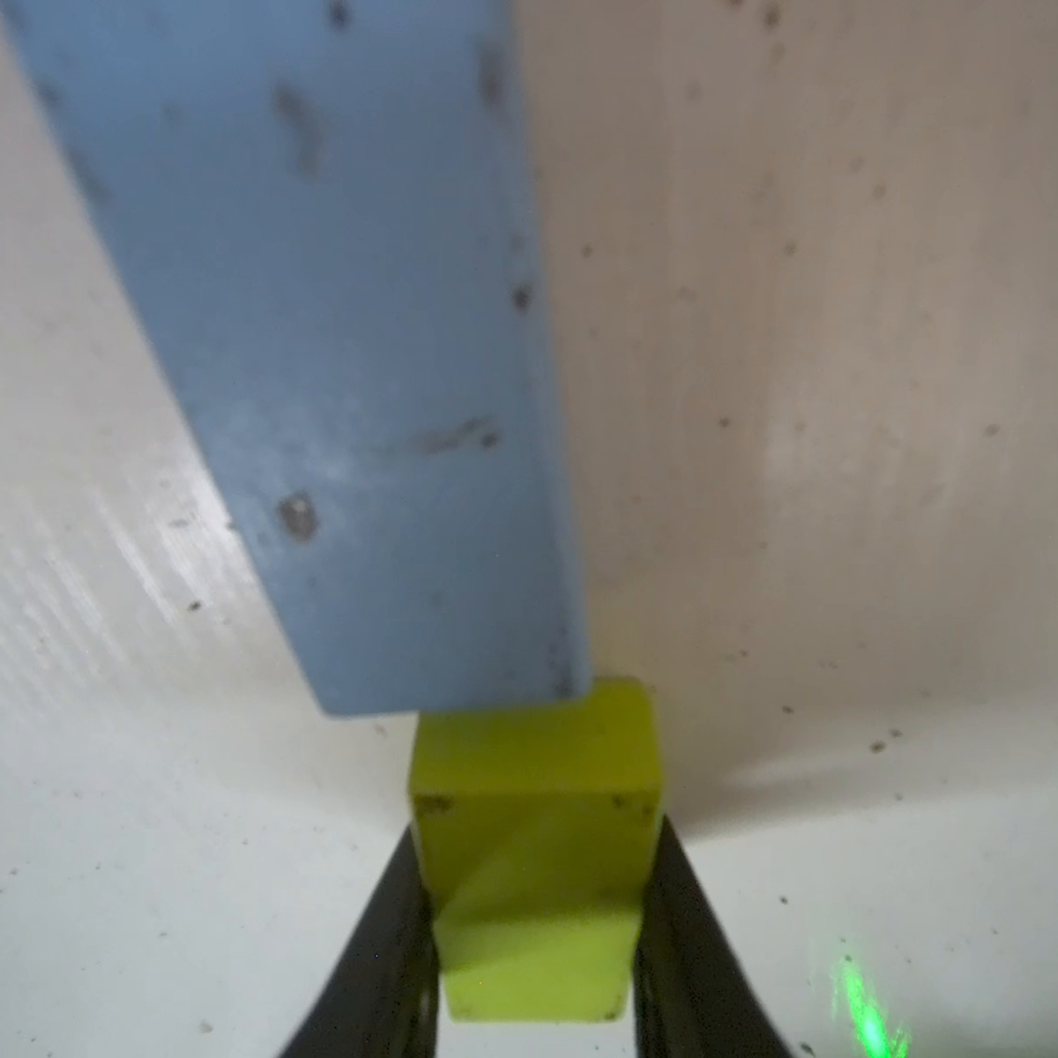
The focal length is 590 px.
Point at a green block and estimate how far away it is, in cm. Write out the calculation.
Position in the image: (539, 927)
Edges: (424, 879), (655, 841)
Span in pixels = √((655 - 424)² + (879 - 841)²) = 234 px
True span ≈ 3.0 cm
Distance from the camera = focal length × true span / span in pixels = 590 × 3.0 / 234 = 7.6 cm
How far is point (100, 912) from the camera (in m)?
0.108
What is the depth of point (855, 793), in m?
0.094
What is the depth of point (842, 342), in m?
0.058
